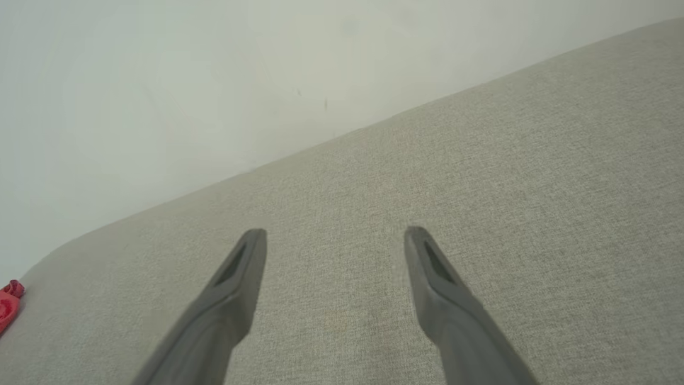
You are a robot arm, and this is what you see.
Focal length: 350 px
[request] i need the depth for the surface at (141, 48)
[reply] 22.1 inches
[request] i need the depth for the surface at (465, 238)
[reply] 8.6 inches
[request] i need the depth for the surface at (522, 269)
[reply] 7.3 inches
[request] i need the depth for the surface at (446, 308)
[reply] 3.0 inches
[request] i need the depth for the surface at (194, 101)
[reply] 23.7 inches
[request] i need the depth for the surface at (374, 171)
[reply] 12.9 inches
